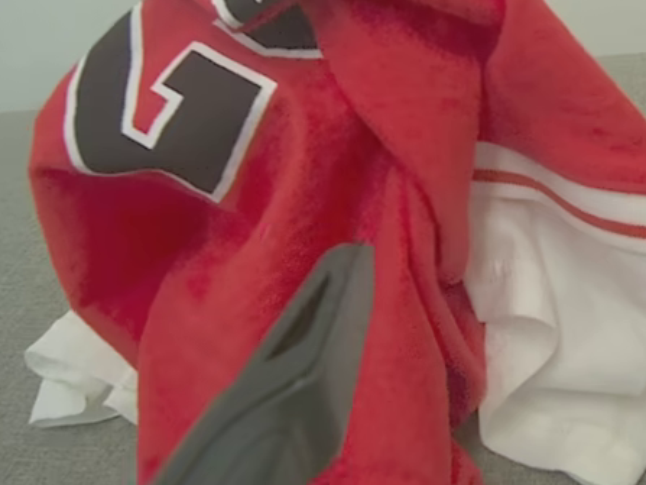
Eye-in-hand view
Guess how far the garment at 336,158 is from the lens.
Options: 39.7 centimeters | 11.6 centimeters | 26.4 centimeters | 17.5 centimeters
17.5 centimeters

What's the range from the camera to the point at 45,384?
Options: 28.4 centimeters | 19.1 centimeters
28.4 centimeters

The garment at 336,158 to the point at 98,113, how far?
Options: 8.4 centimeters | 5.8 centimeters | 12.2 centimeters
5.8 centimeters

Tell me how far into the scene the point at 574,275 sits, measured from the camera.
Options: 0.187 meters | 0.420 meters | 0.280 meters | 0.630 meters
0.187 meters

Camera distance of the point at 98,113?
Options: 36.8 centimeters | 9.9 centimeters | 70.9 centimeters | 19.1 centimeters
19.1 centimeters

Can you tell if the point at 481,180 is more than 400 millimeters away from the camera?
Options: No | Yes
No

